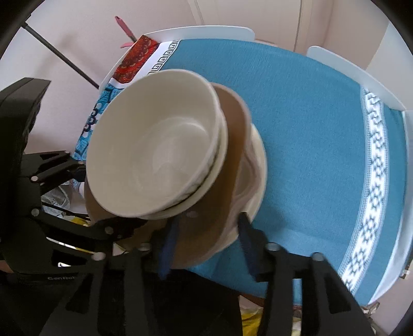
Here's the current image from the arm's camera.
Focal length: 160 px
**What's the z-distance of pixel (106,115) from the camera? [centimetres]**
Its depth is about 12 centimetres.

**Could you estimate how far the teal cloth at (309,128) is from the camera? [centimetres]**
Depth: 18 centimetres.

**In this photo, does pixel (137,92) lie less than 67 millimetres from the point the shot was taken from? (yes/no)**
No

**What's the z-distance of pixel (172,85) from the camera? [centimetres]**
About 12 centimetres.

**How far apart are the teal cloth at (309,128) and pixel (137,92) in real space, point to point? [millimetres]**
Around 219 millimetres, point to point.

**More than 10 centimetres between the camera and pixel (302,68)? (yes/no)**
Yes

